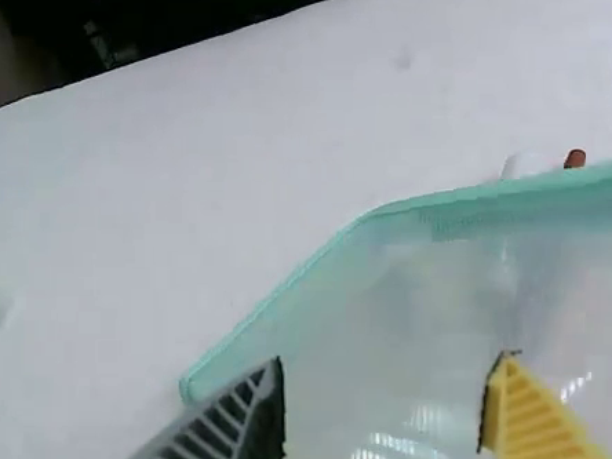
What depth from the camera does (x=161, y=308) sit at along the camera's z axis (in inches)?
12.14

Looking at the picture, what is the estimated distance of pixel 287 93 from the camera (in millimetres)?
400

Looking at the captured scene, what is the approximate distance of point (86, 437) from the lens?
270mm

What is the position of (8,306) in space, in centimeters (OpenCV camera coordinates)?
(-15.7, 4.1, 33.2)

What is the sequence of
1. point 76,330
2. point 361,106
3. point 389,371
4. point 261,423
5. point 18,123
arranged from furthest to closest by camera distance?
point 18,123, point 361,106, point 76,330, point 389,371, point 261,423

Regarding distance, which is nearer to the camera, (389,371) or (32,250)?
(389,371)

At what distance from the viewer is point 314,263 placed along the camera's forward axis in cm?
30.5

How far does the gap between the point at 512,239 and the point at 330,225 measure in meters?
0.090

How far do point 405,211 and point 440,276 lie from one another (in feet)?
0.145

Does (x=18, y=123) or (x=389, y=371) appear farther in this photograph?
(x=18, y=123)

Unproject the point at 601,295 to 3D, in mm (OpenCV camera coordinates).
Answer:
(119, 27, 247)

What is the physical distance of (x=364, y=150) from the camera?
35.0cm

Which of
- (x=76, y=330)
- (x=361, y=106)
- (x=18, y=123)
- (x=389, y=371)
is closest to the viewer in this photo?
(x=389, y=371)

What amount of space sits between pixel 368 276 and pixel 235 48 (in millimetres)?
226

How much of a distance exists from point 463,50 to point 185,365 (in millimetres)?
252

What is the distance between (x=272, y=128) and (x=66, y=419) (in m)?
0.198

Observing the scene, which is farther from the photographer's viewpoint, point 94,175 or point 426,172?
point 94,175

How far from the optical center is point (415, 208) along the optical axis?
31.1 centimetres

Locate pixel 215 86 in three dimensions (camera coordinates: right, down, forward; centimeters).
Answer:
(-6.0, -9.5, 42.1)

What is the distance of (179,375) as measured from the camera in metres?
0.280

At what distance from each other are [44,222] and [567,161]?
0.290 metres

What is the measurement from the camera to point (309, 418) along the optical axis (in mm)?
252

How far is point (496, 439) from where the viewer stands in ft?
0.341
